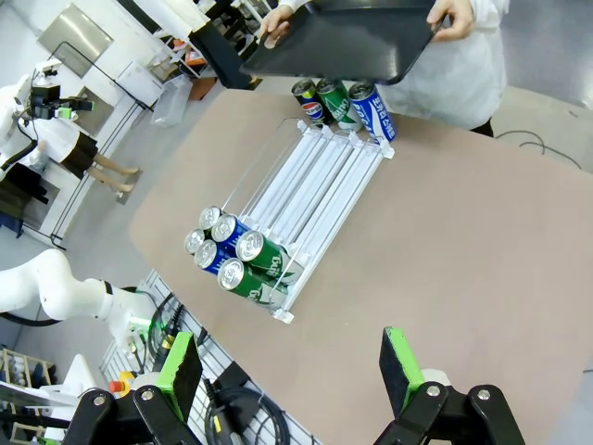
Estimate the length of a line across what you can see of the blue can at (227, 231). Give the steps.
Real size ≈ 5.0 cm
Opposite edges: (219, 243), (237, 219)
Apparent size = √((237 − 219)² + (243 − 219)²) = 30 px
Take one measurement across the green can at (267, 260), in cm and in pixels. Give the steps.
Real size ≈ 4.8 cm
Opposite edges: (261, 271), (277, 245)
Apparent size = √((277 − 261)² + (271 − 245)²) = 31 px
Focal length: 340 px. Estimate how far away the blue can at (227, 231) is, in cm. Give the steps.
Distance = focal length × real size / apparent size = 340 × 5.0 / 30 = 56.7 cm
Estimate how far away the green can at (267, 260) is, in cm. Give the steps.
Distance = focal length × real size / apparent size = 340 × 4.8 / 31 = 52.6 cm
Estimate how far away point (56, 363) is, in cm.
271.1
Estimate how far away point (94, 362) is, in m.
2.337
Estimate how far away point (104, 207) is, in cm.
338.6
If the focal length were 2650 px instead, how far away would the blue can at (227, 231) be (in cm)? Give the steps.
Distance = focal length × real size / apparent size = 2650 × 5.0 / 30 = 441.7 cm
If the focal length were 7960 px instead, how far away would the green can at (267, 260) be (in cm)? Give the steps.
Distance = focal length × real size / apparent size = 7960 × 4.8 / 31 = 1232.5 cm
